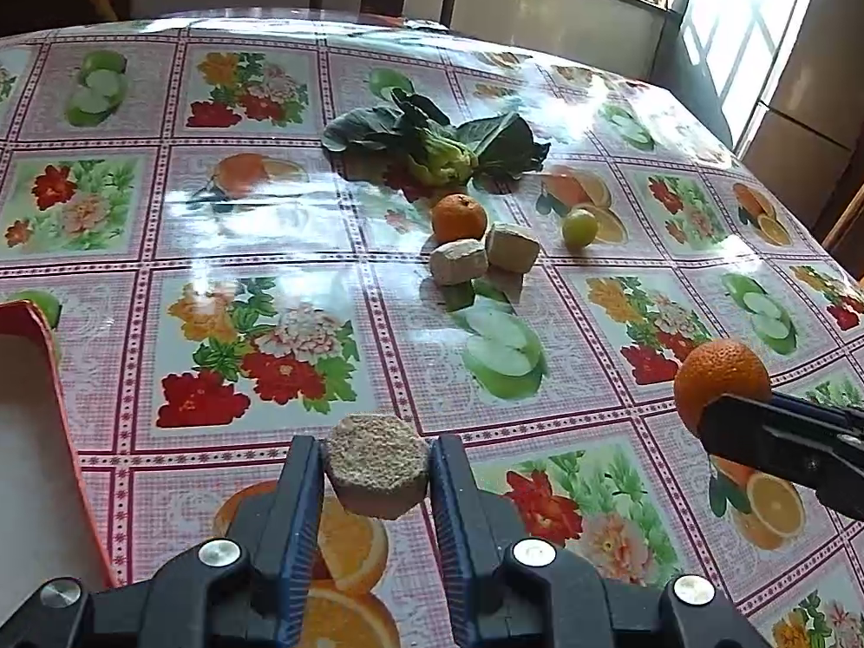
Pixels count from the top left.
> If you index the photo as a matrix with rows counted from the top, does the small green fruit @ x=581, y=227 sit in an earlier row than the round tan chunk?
Yes
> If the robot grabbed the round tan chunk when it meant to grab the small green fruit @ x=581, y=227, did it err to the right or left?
Left
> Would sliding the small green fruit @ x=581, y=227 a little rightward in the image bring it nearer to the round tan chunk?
No
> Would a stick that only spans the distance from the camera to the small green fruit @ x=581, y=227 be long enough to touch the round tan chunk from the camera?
Yes
